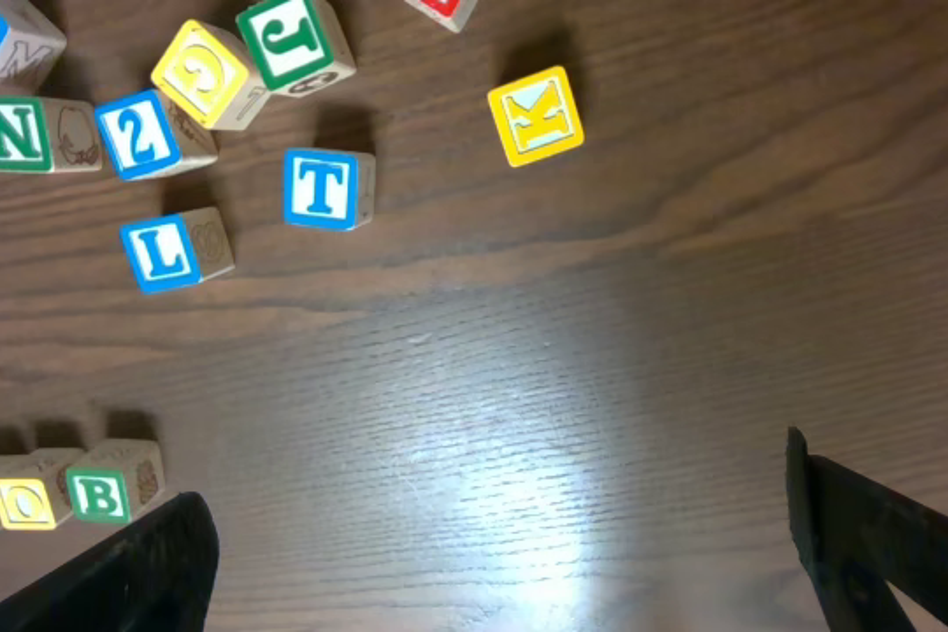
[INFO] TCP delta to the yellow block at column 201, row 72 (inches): left by 4, up by 3, forward by 7
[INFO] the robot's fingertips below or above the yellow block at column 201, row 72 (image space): below
